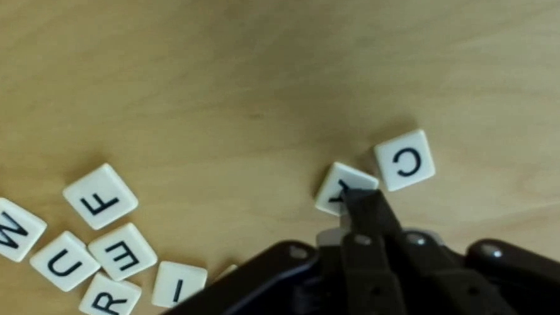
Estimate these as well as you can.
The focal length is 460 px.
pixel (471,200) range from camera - 17.9 cm
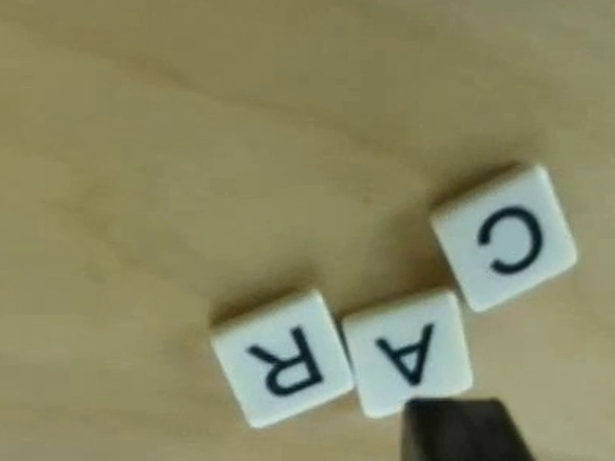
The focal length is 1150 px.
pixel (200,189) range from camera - 17.3 cm
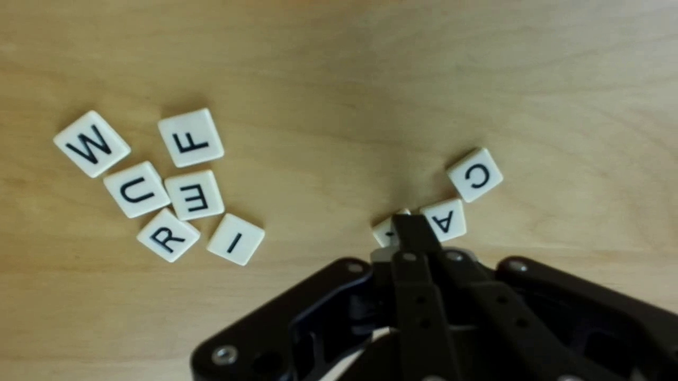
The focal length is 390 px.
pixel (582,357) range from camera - 7.6 cm
